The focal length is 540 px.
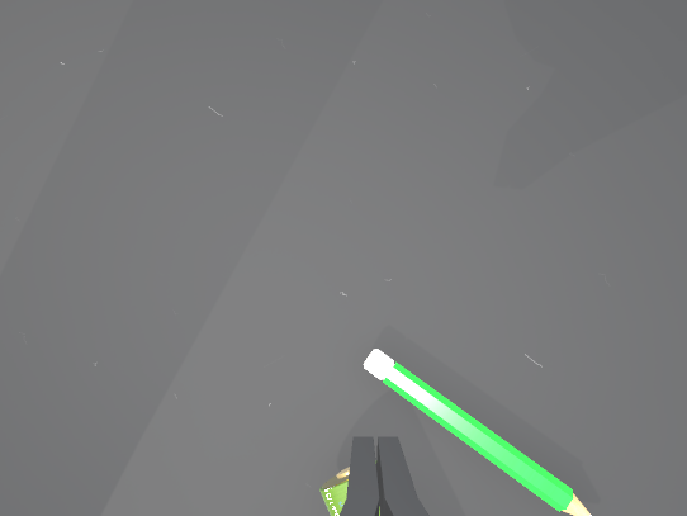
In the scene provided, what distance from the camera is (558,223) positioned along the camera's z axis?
0.199 meters

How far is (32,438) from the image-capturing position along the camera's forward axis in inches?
7.87

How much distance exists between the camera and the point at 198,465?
19.4cm

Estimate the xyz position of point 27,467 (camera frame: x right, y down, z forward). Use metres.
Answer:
(-0.116, 0.077, 0.198)

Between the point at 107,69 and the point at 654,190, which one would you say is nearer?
the point at 654,190

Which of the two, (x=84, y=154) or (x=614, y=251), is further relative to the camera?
(x=84, y=154)

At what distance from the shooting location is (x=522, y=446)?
0.614 feet

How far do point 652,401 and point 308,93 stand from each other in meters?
0.167

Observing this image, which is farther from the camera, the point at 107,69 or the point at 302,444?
the point at 107,69

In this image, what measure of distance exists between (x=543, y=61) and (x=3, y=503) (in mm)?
260

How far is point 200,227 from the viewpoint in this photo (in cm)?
20.9

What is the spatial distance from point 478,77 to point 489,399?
12.1 centimetres

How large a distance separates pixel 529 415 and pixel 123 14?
225mm

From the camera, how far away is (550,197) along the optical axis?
20.1 centimetres

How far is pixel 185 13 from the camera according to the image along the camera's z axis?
0.225m

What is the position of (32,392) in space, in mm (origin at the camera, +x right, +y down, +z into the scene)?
(-117, 50, 203)

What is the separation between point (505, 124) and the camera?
0.207 metres
